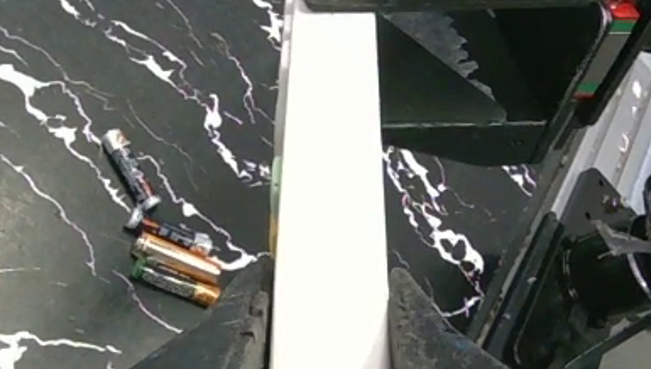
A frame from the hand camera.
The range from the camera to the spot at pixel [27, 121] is 34.2 cm.
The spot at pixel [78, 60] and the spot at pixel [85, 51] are 0.7 cm apart.
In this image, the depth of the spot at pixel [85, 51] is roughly 37.2 cm.
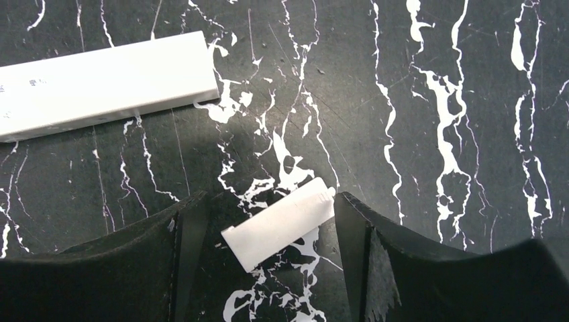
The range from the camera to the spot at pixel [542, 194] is 19.0 cm.
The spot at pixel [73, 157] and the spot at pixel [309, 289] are 14.2 cm apart.
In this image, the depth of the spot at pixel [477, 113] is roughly 17.6 cm.
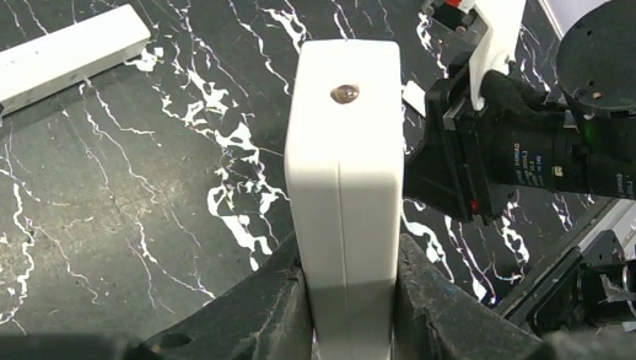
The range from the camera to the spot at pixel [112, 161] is 34.8 cm.
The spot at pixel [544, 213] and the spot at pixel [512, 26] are 33.2 cm apart.
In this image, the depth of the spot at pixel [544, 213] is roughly 56.3 cm.
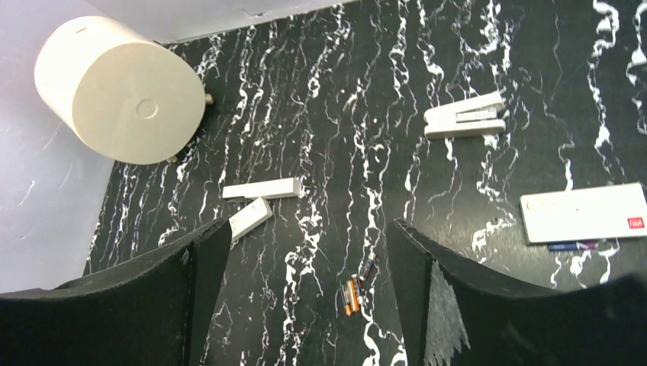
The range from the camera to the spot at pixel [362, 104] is 56.4 cm.
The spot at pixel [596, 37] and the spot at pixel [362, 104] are 32.8 cm apart.
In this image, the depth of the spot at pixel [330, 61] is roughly 61.9 cm.
